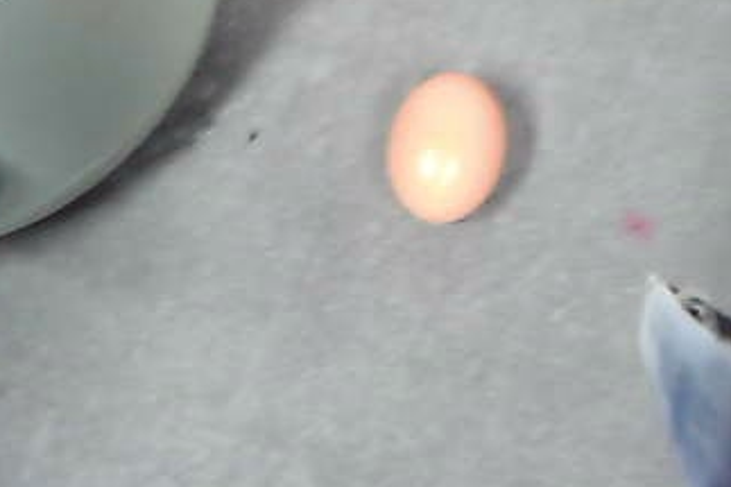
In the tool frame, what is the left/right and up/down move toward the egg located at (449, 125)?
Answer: Go 4.8 cm right and 6.8 cm down.
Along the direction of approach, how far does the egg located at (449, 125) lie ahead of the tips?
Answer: The egg located at (449, 125): 22.9 cm.
